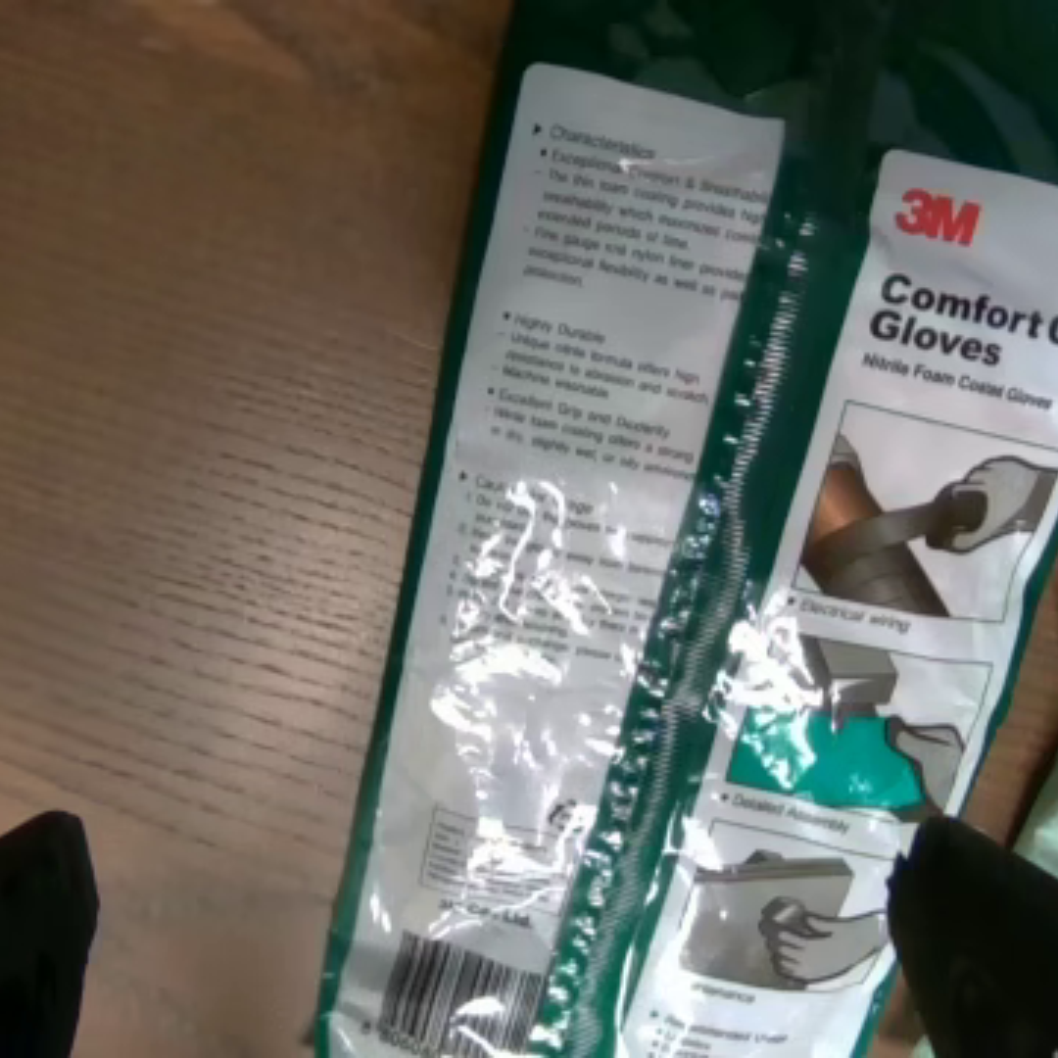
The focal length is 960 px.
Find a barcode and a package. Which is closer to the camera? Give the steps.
Barcode: at (462, 1000), depth ≈ 22.8 cm
Package: at (841, 207), depth ≈ 17.7 cm
Compare the depths: 17.7 < 22.8
Answer: package
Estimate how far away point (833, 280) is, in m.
0.179
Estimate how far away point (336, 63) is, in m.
0.187
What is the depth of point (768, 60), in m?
0.176
